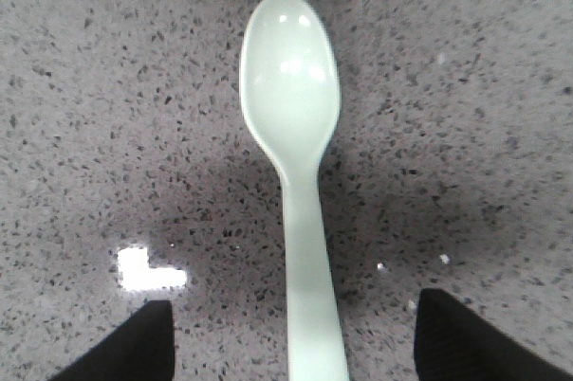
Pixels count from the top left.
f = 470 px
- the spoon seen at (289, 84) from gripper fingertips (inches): 3
